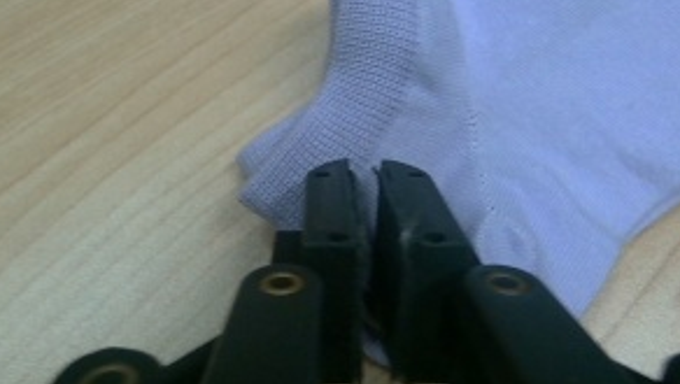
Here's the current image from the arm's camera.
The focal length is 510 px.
From the viewpoint of this shot, is the spot at (350, 245) under 90 millimeters away? (Y/N)
Y
Tell me how far into the scene the spot at (371, 340) sits, measured from the camera. Answer in millimeters.
93
Estimate the distance that separates the spot at (438, 84) and the spot at (45, 182). Answer in millimeters.
95
Estimate how far from the lens the spot at (320, 164) is. Answer in millimeters.
100
For this image, determine the depth of the spot at (438, 84). Answer in millimeters.
103
Quick one: depth of the spot at (98, 73) (millimeters)?
132
